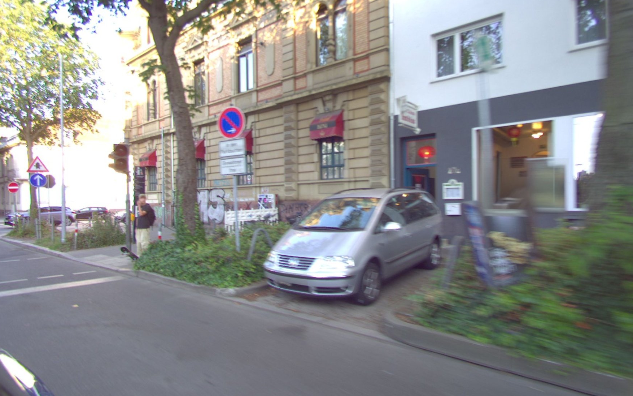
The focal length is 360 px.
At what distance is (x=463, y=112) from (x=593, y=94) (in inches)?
110

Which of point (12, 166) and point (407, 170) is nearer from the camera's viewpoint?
point (407, 170)

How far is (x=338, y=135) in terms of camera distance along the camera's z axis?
13238 mm

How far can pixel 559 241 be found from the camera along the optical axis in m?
3.91

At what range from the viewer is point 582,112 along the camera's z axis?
8.27 metres

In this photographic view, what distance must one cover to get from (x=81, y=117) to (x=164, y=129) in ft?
22.1

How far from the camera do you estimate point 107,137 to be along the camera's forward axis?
4610 cm

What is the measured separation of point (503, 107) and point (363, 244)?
649 centimetres

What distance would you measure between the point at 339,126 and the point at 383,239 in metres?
7.12

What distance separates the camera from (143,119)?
70.2 ft

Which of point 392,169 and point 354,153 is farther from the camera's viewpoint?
point 354,153

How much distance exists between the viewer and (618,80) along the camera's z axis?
329 centimetres

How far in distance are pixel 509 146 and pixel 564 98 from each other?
6003mm

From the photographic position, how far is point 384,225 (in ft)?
18.7

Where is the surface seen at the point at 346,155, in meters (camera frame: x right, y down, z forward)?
(1.02, -1.39, 12.15)

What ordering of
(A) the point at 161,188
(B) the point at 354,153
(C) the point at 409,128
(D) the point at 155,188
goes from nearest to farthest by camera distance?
(C) the point at 409,128 < (B) the point at 354,153 < (A) the point at 161,188 < (D) the point at 155,188

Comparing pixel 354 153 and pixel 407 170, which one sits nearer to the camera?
pixel 407 170

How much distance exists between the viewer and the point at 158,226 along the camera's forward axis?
28.9 feet

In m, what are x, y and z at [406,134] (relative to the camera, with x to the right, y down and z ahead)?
(2.74, -1.86, 11.01)

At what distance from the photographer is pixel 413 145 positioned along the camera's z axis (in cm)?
1250

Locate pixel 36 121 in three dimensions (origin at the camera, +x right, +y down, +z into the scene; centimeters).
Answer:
(-1611, -428, 2065)

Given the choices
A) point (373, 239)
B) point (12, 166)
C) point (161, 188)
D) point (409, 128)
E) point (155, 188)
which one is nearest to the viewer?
point (373, 239)

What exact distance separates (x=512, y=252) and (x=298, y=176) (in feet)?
34.1
